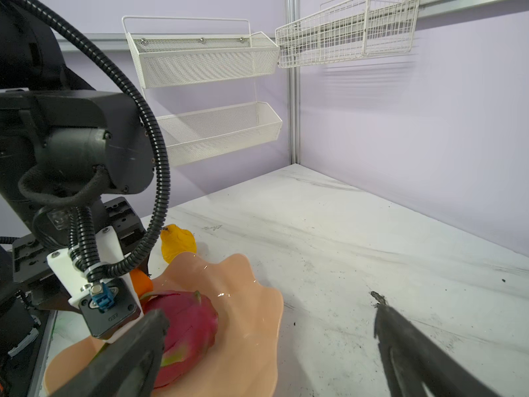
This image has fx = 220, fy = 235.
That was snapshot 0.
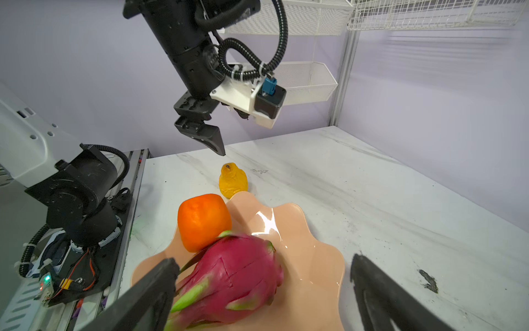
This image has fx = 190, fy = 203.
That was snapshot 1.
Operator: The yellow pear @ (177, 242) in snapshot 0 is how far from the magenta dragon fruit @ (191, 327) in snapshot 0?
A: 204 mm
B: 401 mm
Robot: A: 204 mm
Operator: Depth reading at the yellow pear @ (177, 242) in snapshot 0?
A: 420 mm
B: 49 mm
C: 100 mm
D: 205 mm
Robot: A: 420 mm
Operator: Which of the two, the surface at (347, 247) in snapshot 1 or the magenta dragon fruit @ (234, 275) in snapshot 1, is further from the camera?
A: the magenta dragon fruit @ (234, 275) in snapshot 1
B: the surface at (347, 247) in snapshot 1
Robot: B: the surface at (347, 247) in snapshot 1
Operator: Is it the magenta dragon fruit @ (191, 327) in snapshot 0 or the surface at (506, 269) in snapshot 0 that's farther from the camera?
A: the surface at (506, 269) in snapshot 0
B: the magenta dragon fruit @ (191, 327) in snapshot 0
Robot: A: the surface at (506, 269) in snapshot 0
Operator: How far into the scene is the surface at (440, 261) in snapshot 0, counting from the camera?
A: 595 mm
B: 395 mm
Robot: B: 395 mm
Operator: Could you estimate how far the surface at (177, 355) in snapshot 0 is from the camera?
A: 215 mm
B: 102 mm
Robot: A: 215 mm
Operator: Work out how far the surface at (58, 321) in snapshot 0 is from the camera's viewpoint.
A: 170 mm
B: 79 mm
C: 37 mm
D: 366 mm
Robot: D: 366 mm
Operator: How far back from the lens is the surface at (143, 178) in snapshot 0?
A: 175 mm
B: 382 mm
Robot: A: 175 mm
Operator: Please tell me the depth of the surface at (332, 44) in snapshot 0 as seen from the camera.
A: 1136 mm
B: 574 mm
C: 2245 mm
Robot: B: 574 mm
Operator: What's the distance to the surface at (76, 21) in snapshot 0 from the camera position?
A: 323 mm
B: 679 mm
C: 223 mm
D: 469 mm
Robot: D: 469 mm
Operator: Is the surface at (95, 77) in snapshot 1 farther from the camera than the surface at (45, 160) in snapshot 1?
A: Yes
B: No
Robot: A: Yes
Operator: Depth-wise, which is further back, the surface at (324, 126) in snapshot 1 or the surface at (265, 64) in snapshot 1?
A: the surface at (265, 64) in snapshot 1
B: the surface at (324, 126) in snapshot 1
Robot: B: the surface at (324, 126) in snapshot 1
